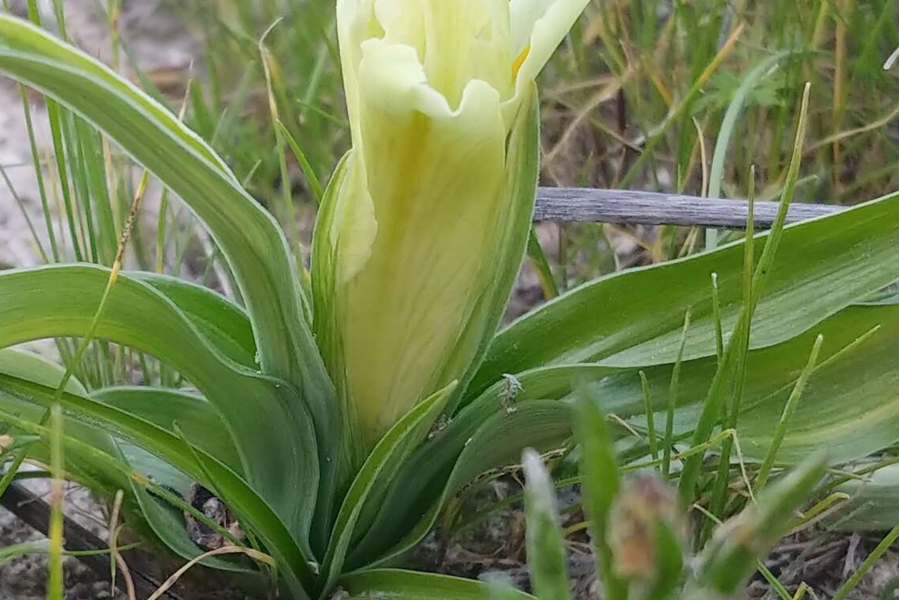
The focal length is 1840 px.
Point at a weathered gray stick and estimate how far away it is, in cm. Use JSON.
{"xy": [662, 209], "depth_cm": 22.0}
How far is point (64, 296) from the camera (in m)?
0.192
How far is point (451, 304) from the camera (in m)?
0.196
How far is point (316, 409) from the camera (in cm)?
20.8
